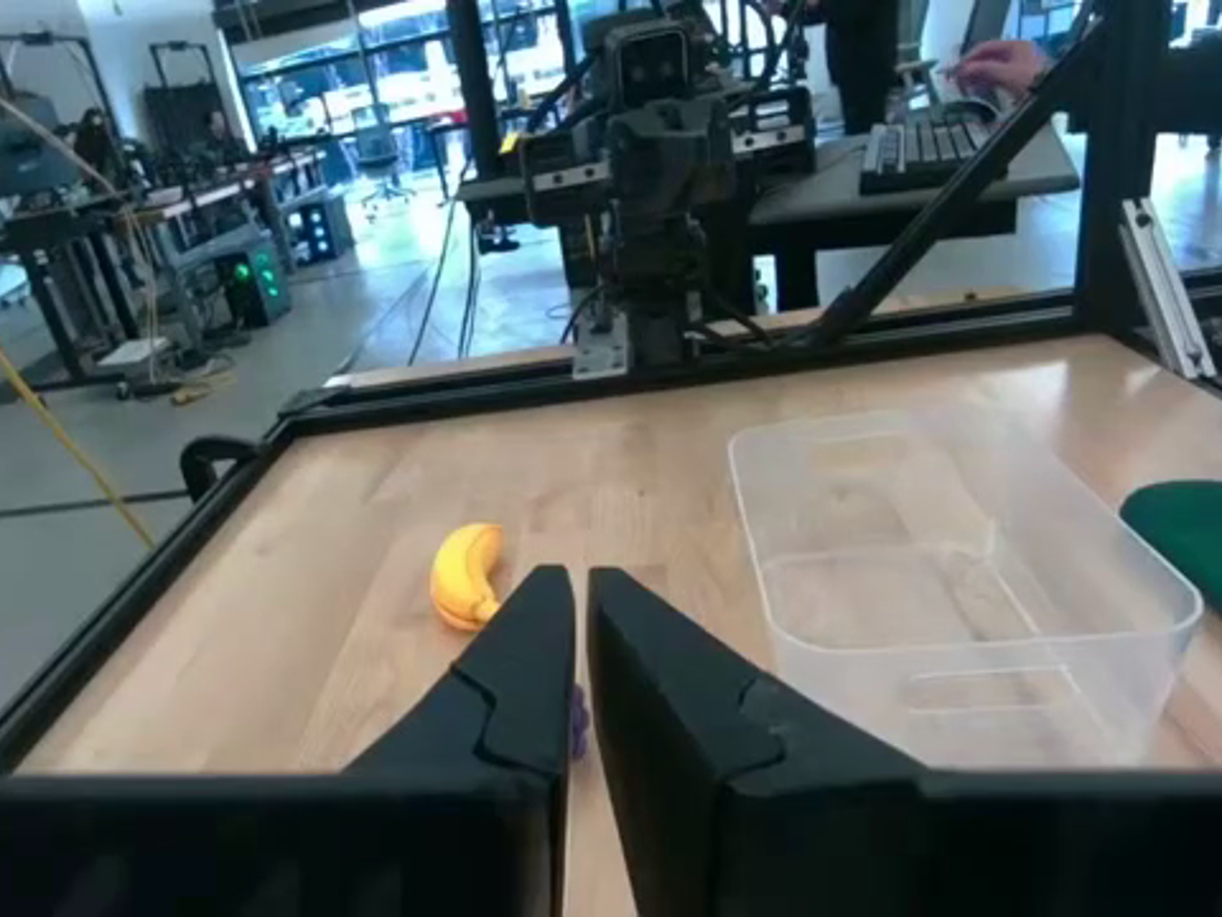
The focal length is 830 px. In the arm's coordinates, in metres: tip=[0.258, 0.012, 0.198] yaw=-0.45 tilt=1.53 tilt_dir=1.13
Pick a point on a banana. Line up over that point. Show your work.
Banana: pixel (459, 584)
Where the gripper would land: below the picture
Gap right in the picture ~ -0.074 m
Gap up in the picture ~ 0.312 m
Picture right, in the arm's axes = (cos(yaw), sin(yaw)) = (cos(-0.45), sin(-0.45)) = (0.900, -0.435)
Picture up, in the arm's axes = (-sin(yaw), cos(yaw)) = (0.435, 0.900)
Move = gap right * picture right + gap up * picture up = -0.074 * (0.900, -0.435) + 0.312 * (0.435, 0.900) = (0.069, 0.313) m
Target = tip + move = (0.258, 0.012) + (0.069, 0.313) = (0.327, 0.325) m
Length of the move = sqrt(0.069**2 + 0.313**2) = 0.321 m
Lined up before the move (within 0.02 m)? 0.321 >= 0.02, so no
